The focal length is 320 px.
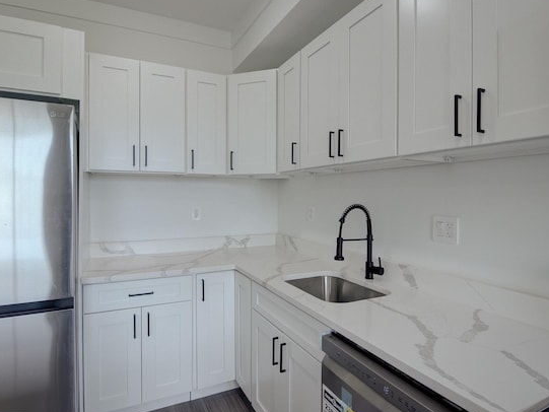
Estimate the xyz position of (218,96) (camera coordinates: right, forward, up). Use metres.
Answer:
(-0.41, 2.34, 0.80)

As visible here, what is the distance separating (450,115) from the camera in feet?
3.46

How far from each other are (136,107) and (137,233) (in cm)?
92

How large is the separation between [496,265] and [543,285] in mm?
153

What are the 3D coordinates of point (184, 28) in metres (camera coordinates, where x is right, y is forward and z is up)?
(-0.73, 2.56, 1.43)

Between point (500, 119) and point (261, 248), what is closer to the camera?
point (500, 119)

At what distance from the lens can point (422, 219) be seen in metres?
1.56

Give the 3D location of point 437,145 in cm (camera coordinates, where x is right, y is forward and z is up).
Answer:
(56, 110, 21)

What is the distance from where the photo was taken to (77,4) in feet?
7.27

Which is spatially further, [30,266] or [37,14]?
[37,14]

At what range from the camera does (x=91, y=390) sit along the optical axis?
1803mm

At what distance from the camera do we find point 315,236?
237 centimetres

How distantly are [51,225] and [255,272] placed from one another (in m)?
1.04

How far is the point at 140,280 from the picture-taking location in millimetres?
1881

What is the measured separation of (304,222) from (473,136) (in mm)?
1592

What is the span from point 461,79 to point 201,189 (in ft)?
6.61

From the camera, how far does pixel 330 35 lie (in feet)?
5.32

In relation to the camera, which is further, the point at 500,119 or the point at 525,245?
the point at 525,245

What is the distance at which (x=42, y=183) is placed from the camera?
145 cm

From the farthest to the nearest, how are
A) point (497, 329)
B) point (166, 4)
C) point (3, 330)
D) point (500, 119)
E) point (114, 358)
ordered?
point (166, 4), point (114, 358), point (3, 330), point (497, 329), point (500, 119)

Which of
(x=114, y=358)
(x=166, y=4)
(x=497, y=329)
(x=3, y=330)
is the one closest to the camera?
(x=497, y=329)

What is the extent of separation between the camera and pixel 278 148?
7.27 feet

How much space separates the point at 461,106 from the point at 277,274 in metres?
1.20
